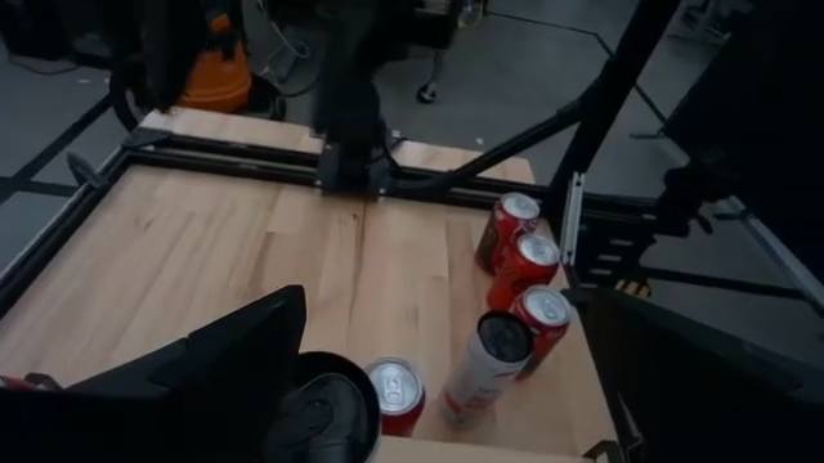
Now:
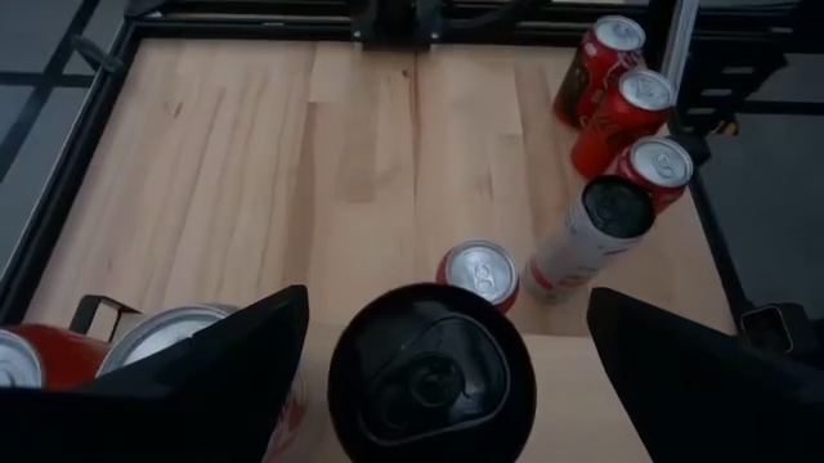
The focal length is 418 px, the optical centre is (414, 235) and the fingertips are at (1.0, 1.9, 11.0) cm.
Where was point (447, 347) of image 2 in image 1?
[326, 394]
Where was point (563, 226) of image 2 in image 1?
[466, 353]
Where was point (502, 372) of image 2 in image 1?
[360, 414]
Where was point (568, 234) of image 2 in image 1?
[469, 359]
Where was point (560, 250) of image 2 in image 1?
[465, 374]
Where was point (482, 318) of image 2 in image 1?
[354, 379]
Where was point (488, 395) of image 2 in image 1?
[347, 427]
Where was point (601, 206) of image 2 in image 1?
[493, 335]
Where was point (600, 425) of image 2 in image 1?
out of view
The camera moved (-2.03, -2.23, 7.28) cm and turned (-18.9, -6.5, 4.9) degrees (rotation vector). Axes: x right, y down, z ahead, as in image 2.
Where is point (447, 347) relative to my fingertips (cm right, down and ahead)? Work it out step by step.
Same point in image 1: (326, 394)
Lens distortion: small
Without the rotation = (326, 394) rotated by (18.9, 6.5, -4.9) degrees = (386, 252)
Disparity in y = 252 − 347 = -95 px
Pixels from centre = 252 − 235 = 17 px
Depth = (focal length × move down − pixels from centre × move ahead) ÷ disparity = (418 × (-2.23) − 17 × 7.28) ÷ (-95) = (-932.14 − 123.76) ÷ (-95) = -1055.9 ÷ (-95) = 11.1 cm
Right of the camera = (x − centre x) × depth ÷ focal length = (447 − 414) × 11.1 ÷ 418 = 0.9 cm
Down from the camera = (y − centre y) × depth ÷ focal length = (347 − 235) × 11.1 ÷ 418 = 3.0 cm
Offset = (right, down, depth) − fingertips = (0.9, 3.0, 11.1) − (1.0, 1.9, 11.0) = (-0.1, 1.1, 0.1) cm
Between the fingers? maybe
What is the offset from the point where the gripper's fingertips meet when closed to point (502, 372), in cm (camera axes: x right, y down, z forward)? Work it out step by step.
Same point in image 1: (360, 414)
Lens distortion: small
Without the rotation = (360, 414) rotated by (18.9, 6.5, -4.9) degrees = (419, 267)
Disparity in y = 267 − 372 = -105 px
Pixels from centre = 267 − 235 = 32 px
Depth = (focal length × move down − pixels from centre × move ahead) ÷ disparity = (418 × (-2.23) − 32 × 7.28) ÷ (-105) = (-932.14 − 232.96) ÷ (-105) = -1165.1 ÷ (-105) = 11.1 cm
Right of the camera = (x − centre x) × depth ÷ focal length = (502 − 414) × 11.1 ÷ 418 = 2.3 cm
Down from the camera = (y − centre y) × depth ÷ focal length = (372 − 235) × 11.1 ÷ 418 = 3.6 cm
Offset = (right, down, depth) − fingertips = (2.3, 3.6, 11.1) − (1.0, 1.9, 11.0) = (1.3, 1.7, 0.1) cm
Between the fingers? maybe
